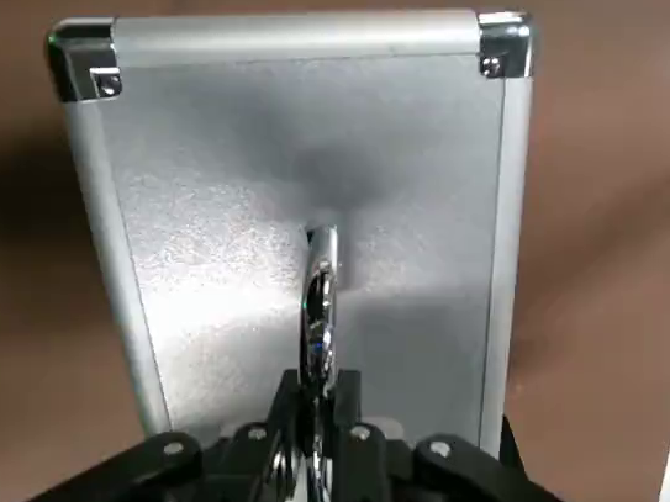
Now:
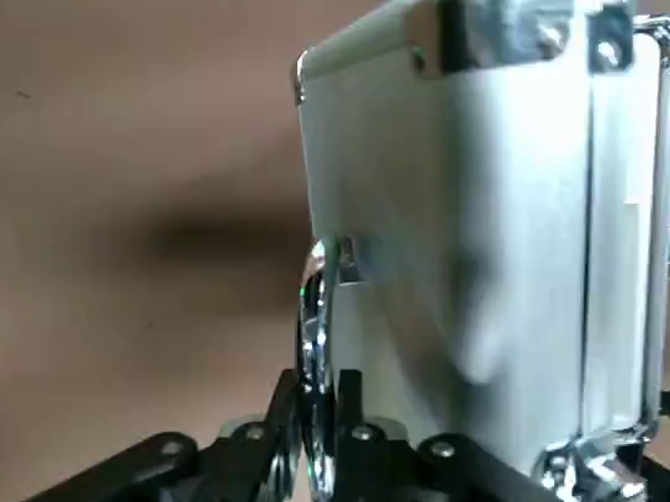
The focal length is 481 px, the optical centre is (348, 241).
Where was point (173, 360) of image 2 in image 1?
out of view
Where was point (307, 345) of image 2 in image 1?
moved
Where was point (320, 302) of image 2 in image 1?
moved
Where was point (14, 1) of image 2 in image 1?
out of view
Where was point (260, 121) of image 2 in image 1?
[12, 97]
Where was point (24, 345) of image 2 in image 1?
out of view
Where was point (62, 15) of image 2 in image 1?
out of view
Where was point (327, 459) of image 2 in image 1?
moved
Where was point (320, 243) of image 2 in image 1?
moved
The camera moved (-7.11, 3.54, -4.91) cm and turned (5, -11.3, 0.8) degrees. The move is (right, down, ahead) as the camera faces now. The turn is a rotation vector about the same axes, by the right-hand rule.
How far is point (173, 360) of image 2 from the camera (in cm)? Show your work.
Match in image 1: out of view, so can't triangulate
Estimated depth ≈ 41.8 cm
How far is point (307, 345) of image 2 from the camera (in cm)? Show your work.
Match in image 1: it moved, so can't triangulate
Estimated depth ≈ 13.9 cm
